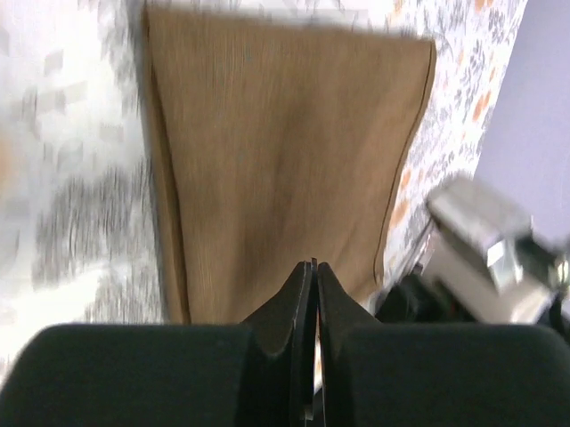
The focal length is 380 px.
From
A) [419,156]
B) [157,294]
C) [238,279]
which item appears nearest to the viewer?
[157,294]

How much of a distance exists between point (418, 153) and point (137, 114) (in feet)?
1.022

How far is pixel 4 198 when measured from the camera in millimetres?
120

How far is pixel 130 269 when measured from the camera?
162 millimetres

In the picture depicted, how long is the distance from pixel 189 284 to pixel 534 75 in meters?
0.680

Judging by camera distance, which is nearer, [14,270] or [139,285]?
[14,270]

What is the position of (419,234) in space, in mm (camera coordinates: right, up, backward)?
(179, -28, -494)

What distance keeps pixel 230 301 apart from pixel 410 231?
0.308 m

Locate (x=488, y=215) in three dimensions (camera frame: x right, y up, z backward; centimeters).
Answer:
(8.4, -0.1, -15.0)

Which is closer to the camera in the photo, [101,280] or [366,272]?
[101,280]

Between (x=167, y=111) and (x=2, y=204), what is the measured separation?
5.9cm

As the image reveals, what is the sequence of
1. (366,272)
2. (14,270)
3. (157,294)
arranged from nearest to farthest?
(14,270) < (157,294) < (366,272)

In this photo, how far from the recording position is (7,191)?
0.394 ft

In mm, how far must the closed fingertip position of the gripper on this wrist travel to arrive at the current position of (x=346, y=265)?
187

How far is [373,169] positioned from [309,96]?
0.113m

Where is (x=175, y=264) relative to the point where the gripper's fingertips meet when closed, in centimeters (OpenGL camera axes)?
(-6.0, -0.2, -2.5)

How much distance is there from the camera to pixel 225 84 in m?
0.160

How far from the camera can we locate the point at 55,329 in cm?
3.7

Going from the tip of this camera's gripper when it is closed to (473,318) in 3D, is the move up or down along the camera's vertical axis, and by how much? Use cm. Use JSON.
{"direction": "down", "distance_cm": 3.3}

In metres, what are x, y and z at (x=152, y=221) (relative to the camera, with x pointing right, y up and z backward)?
(-0.054, -0.003, -0.163)

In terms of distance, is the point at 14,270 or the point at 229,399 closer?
the point at 229,399

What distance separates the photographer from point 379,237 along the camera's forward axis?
0.363 meters

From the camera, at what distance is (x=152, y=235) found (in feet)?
0.543

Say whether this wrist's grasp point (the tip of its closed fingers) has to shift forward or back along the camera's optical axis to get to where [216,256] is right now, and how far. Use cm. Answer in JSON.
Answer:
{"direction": "forward", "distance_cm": 4.2}

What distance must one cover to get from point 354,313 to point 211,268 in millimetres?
113

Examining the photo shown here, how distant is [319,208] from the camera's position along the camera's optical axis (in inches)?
10.18

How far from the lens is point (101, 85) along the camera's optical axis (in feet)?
0.425
